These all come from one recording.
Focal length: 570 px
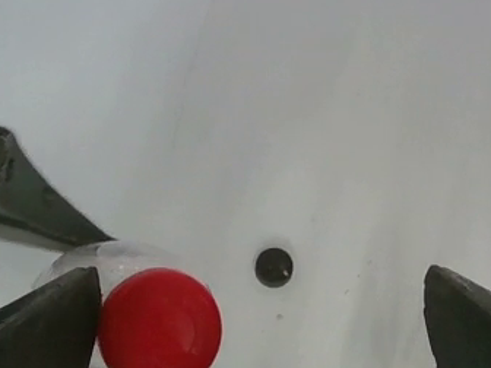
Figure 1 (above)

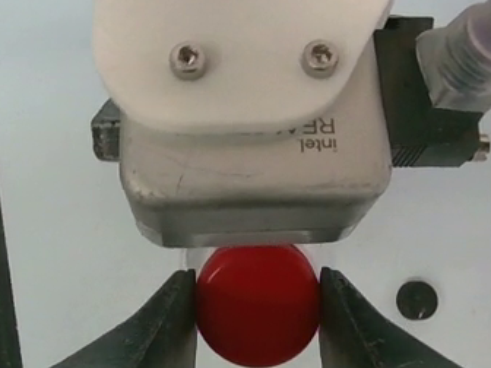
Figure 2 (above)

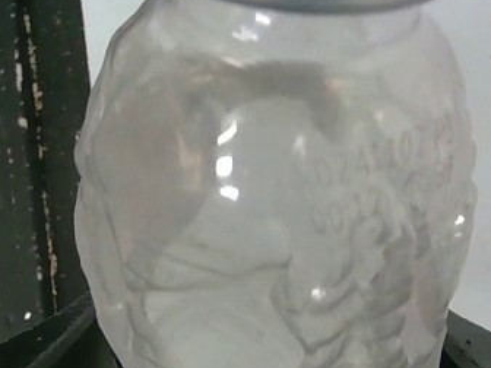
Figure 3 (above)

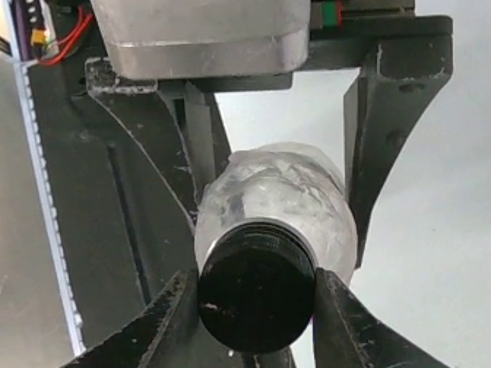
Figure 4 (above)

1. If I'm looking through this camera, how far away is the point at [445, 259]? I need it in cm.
36.4 cm
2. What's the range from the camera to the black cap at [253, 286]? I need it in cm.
13.8 cm
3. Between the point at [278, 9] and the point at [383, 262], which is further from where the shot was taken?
the point at [383, 262]
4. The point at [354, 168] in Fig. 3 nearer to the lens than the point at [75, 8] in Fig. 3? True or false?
true
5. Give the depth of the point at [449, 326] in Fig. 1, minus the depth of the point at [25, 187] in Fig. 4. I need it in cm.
-34.7 cm
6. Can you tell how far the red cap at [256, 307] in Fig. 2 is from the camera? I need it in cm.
13.3 cm
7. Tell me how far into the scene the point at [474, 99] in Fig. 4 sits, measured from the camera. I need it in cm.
37.9 cm
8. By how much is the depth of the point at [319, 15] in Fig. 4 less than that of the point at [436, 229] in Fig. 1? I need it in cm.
30.9 cm
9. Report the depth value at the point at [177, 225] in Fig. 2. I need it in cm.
9.4 cm
